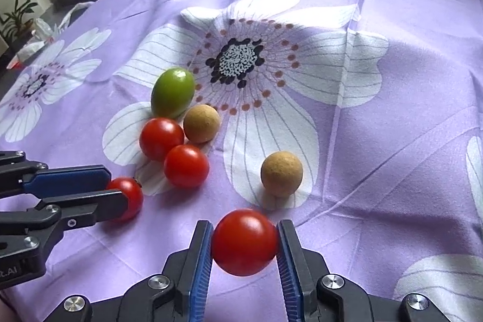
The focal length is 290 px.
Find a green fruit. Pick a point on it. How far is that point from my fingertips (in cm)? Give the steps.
Where the fingertips would meet: pixel (246, 233), depth ≈ 12.9 cm
Green fruit: pixel (172, 92), depth ≈ 21.0 cm
Ahead = object depth − fingertip depth = 21.0 − 12.9 = 8.1 cm
Right of the fingertips ≈ -5.6 cm
Down from the fingertips ≈ -8.4 cm
Distance = √(ahead² + right² + down²) = √(8.1² + (-5.6)² + (-8.4)²) = 12.9 cm
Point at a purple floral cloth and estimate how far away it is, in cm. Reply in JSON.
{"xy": [383, 72], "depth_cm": 18.0}
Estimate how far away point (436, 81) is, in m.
0.160
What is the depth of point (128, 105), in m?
0.221
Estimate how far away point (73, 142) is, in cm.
19.8
